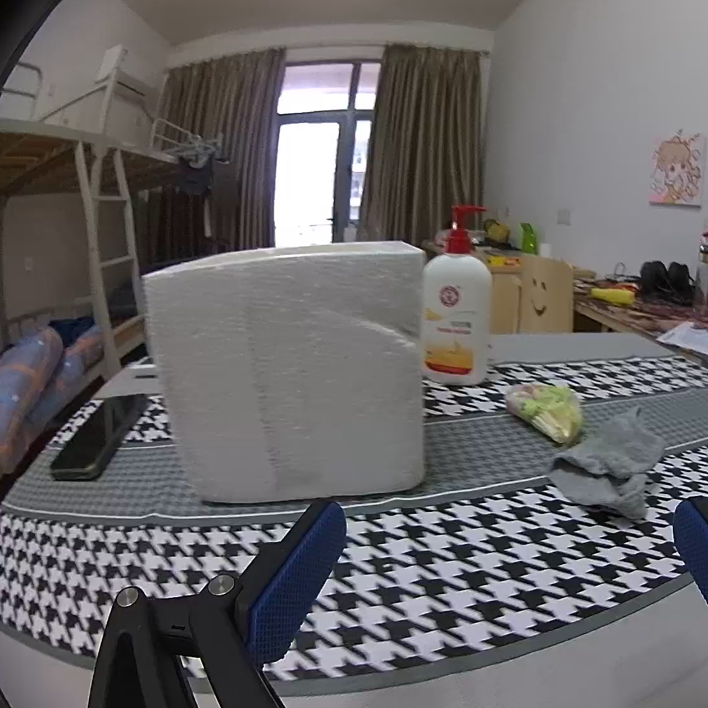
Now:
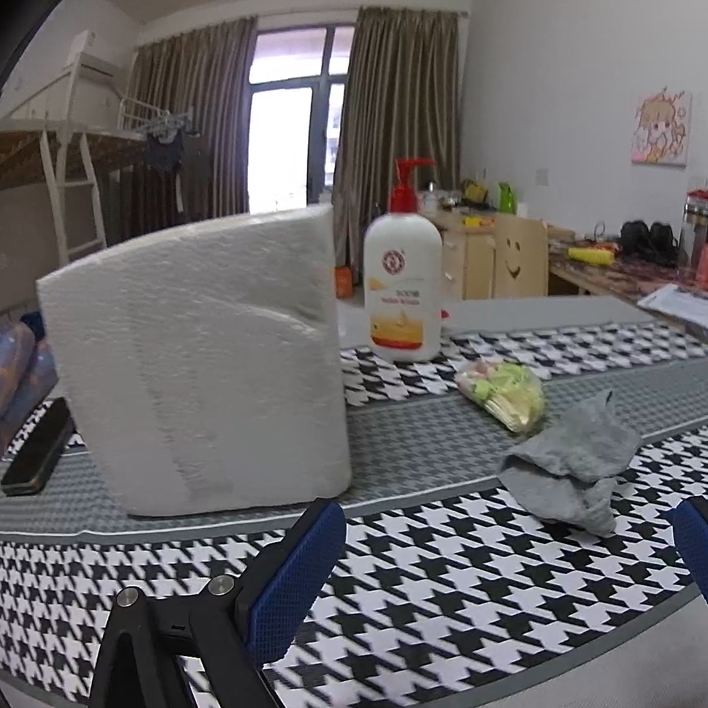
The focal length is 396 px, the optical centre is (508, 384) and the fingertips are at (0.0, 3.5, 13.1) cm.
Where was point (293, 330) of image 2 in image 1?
[397, 343]
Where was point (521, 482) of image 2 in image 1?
[566, 480]
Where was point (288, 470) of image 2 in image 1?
[375, 464]
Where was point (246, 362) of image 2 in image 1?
[353, 367]
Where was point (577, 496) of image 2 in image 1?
[614, 490]
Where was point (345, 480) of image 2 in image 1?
[419, 475]
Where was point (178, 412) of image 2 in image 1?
[282, 406]
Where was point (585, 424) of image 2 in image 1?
[619, 434]
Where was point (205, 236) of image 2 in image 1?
[326, 259]
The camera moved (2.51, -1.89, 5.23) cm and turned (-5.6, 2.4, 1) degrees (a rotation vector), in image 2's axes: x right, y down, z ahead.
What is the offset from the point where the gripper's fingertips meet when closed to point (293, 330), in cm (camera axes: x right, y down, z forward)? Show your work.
In image 1: (397, 343)
Lens distortion: too large to triangulate
Depth by eye ≈ 16.1 cm
Right of the camera ≈ -9.9 cm
Down from the camera ≈ -2.5 cm
Offset = (right, down, depth) − fingertips = (-9.9, -2.5, 16.1) − (0.0, 3.5, 13.1) = (-9.9, -6.0, 3.0) cm
Between the fingers? no
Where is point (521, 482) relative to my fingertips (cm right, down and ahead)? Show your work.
In image 1: (566, 480)
Lens distortion: small
Without the rotation = (566, 480) rotated by (5.6, -2.4, -1) degrees = (550, 439)
Shift in y = 439 − 482 = -43 px
Pixels from centre = 439 − 384 = 55 px
Depth = (focal length × move down − pixels from centre × move ahead) ÷ shift = (396 × (-1.89) − 55 × 5.23) ÷ (-43) = (-748.44 − 287.65) ÷ (-43) = -1036.09 ÷ (-43) = 24.1 cm
Right of the camera = (x − centre x) × depth ÷ focal length = (521 − 508) × 24.1 ÷ 396 = 0.8 cm
Down from the camera = (y − centre y) × depth ÷ focal length = (482 − 384) × 24.1 ÷ 396 = 6.0 cm
Offset = (right, down, depth) − fingertips = (0.8, 6.0, 24.1) − (0.0, 3.5, 13.1) = (0.8, 2.5, 11.0) cm
Between the fingers? no
